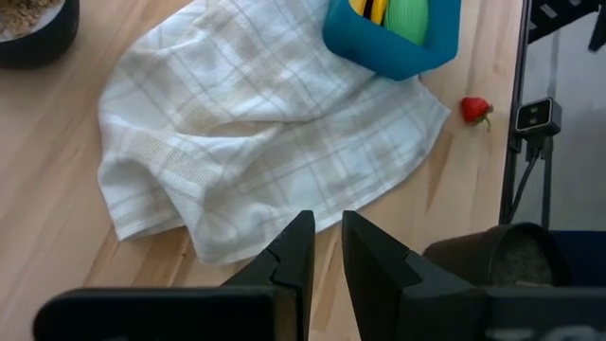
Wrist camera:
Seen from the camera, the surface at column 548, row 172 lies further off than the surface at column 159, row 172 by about 180 centimeters.
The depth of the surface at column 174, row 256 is 24 centimeters.
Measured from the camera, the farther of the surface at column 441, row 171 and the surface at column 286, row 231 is the surface at column 441, row 171.
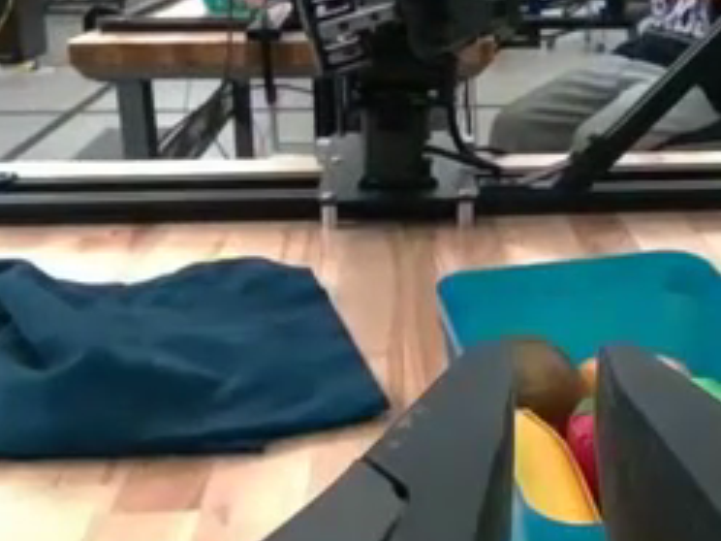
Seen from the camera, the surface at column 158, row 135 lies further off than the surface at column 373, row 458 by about 192 centimeters.
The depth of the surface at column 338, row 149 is 83 centimeters.
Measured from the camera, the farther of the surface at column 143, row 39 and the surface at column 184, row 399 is the surface at column 143, row 39.
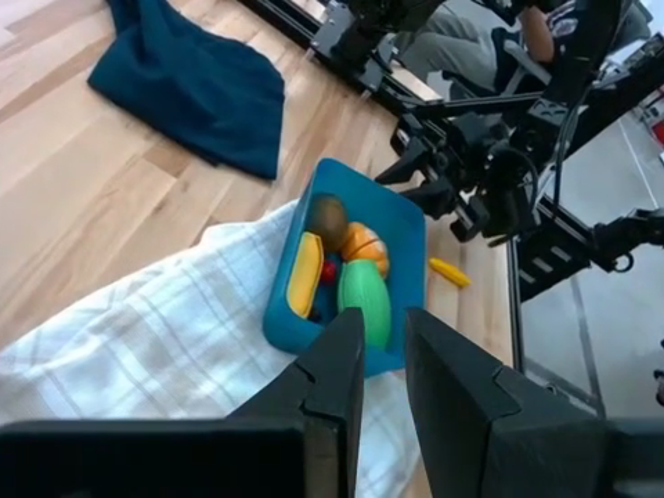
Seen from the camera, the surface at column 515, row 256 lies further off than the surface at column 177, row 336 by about 39 centimeters.
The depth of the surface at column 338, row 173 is 45 centimeters.
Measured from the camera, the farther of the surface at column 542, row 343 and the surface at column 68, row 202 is the surface at column 542, row 343.
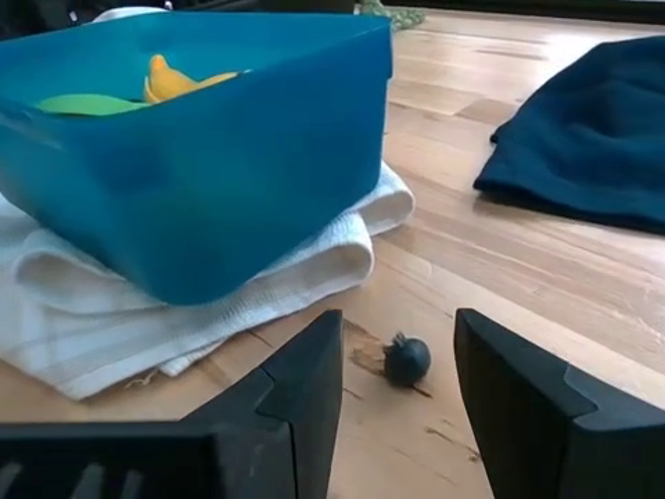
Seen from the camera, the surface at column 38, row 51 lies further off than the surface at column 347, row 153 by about 7 centimeters.
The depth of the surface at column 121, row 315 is 17 centimeters.
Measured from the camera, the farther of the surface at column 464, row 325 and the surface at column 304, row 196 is the surface at column 304, row 196.
